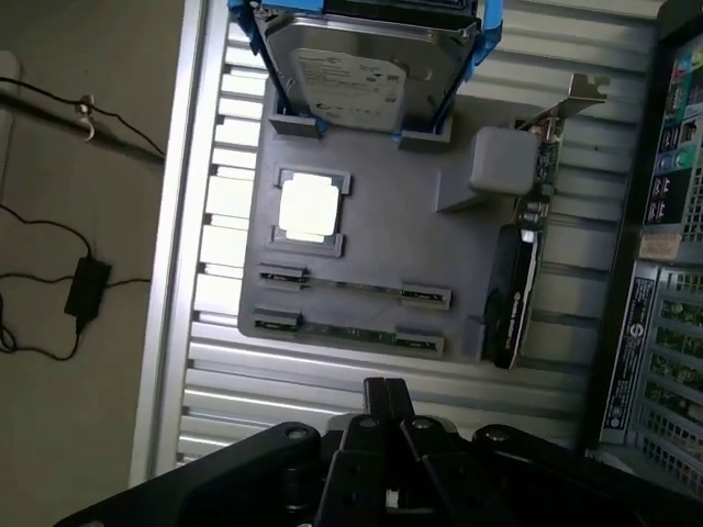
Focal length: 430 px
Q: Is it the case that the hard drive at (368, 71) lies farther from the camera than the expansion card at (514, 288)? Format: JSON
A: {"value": false}
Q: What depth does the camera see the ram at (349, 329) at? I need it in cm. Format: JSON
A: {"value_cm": 34.3}
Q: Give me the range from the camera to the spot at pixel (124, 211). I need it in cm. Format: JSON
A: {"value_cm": 119.0}
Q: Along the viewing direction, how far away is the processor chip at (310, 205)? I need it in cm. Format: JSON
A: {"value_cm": 32.4}
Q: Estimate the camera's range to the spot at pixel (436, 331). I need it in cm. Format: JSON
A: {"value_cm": 33.9}
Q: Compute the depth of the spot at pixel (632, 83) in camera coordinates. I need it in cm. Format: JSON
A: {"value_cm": 33.5}
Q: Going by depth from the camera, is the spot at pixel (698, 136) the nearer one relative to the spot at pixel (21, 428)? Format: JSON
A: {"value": true}
